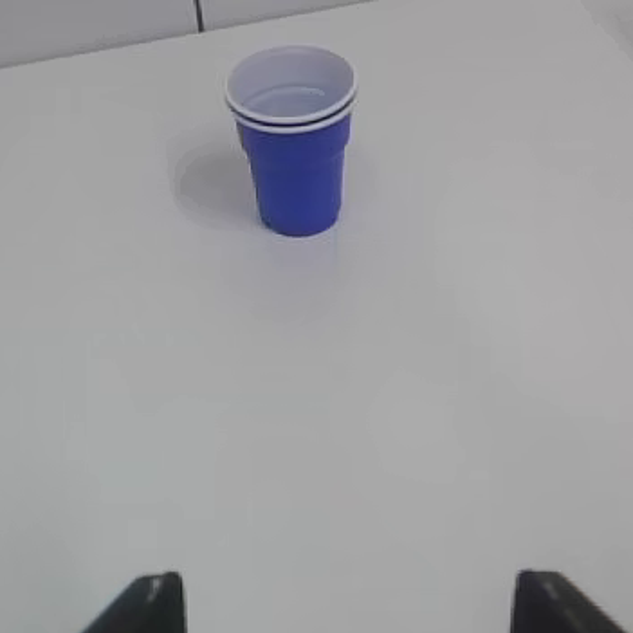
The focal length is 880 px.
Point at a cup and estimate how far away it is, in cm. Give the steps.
Position in the image: (293, 141)
Edges: (291, 45), (291, 237)
Size in pixels = 237 - 45 = 192 px
Actual size: about 10.6 cm
Depth = focal length * actual size / size in pixels = 880 * 10.6 / 192 = 48.6 cm
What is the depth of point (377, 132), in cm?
59.0
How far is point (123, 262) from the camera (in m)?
0.518
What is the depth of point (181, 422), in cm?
44.1
